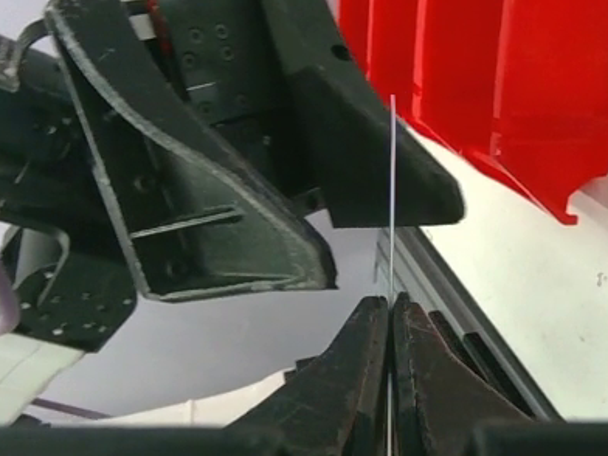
Give the depth of the spot at (x=183, y=149) relative to the camera. Reply in plain English. Around 7.9 inches.
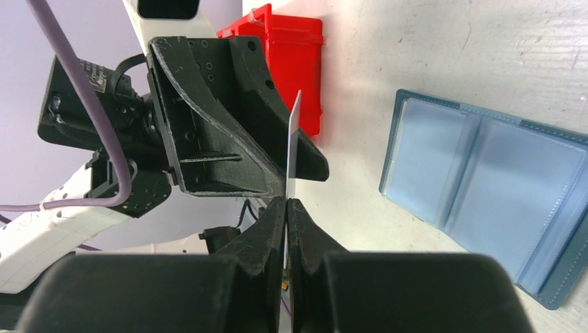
Give the depth of the spot at (x=323, y=90) relative to the camera. Reply in plain English. Around 15.5 inches.
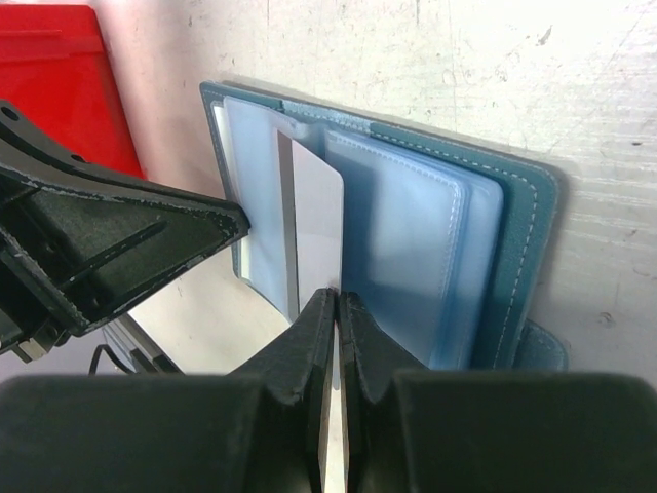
Give the depth of the spot at (x=628, y=344) relative to the camera. Reply in plain English. Around 3.9 inches.
